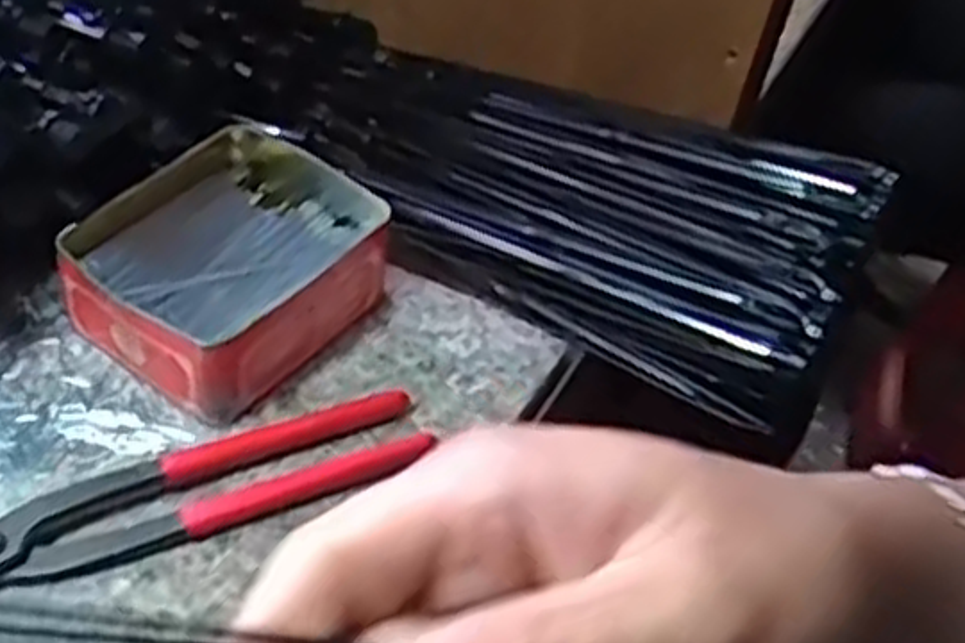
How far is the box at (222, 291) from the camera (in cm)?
51.8
